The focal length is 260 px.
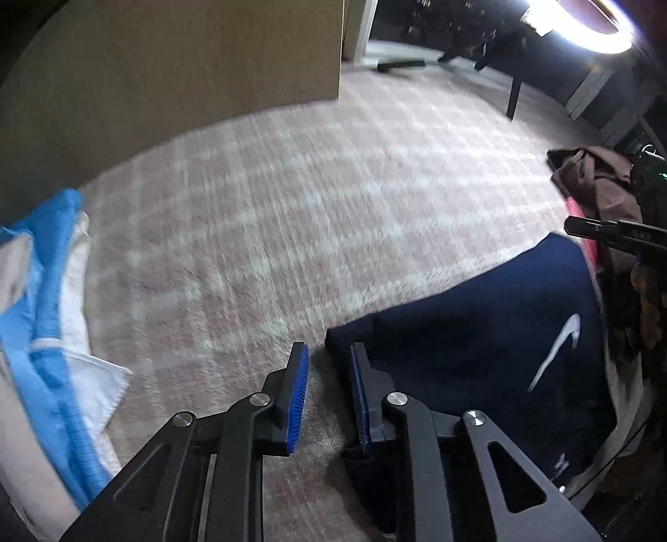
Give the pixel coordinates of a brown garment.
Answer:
(596, 184)

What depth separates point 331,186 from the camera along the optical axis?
6.24 inches

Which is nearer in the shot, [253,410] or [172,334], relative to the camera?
[253,410]

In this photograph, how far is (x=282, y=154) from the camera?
0.163 m

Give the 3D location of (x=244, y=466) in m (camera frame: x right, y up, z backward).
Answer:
(-0.022, -0.047, -0.051)

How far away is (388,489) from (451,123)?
12.06 inches

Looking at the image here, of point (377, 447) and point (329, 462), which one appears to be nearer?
point (377, 447)

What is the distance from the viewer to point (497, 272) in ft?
0.455

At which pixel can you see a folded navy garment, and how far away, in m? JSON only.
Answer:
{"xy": [480, 338], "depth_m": 0.123}

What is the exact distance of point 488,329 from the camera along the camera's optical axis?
0.124 metres

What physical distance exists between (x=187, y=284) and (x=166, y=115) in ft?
0.568

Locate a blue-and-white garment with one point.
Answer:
[50, 325]

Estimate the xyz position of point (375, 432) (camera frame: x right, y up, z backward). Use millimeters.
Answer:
(14, -45, -68)

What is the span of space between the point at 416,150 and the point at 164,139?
0.718 ft

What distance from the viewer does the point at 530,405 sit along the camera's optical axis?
102 millimetres

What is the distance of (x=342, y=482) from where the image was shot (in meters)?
0.104

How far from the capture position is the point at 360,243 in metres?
0.148

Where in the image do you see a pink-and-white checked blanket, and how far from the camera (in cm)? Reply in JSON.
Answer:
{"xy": [317, 217], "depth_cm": 15.0}

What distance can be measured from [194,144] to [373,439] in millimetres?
217

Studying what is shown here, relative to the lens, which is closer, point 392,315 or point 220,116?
point 392,315

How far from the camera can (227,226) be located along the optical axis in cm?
14.1
